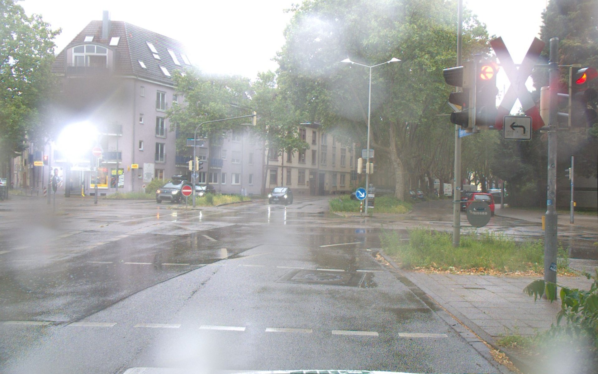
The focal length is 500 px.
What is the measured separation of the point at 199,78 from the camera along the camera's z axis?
179 feet

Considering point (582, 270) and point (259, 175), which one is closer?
point (582, 270)

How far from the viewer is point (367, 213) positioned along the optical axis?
2979 centimetres

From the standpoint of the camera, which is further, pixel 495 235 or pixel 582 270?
pixel 495 235

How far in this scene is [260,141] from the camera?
211ft

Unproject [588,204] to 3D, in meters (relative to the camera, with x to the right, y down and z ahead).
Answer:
(3.87, 0.26, 6.84)

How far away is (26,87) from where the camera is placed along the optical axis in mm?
40982

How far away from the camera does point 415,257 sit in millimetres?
9915

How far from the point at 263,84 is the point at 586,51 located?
5939 centimetres

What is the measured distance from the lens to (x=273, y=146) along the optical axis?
6422cm

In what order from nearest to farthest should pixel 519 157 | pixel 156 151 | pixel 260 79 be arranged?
1. pixel 519 157
2. pixel 156 151
3. pixel 260 79

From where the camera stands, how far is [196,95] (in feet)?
172

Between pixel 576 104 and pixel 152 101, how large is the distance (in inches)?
2073

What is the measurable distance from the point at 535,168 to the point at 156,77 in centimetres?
3904

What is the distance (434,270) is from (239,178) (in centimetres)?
6047

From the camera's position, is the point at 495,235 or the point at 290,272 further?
the point at 495,235

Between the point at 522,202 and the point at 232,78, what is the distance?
104 ft

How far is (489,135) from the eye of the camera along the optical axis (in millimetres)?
7157

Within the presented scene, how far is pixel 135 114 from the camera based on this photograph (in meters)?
52.9

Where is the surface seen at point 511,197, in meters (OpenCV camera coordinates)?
(18.94, 1.14, 45.88)

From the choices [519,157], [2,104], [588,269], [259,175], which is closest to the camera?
[588,269]

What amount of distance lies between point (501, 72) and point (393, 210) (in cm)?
2537

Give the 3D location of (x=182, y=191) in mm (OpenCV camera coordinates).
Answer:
(-7112, 398, 29506)
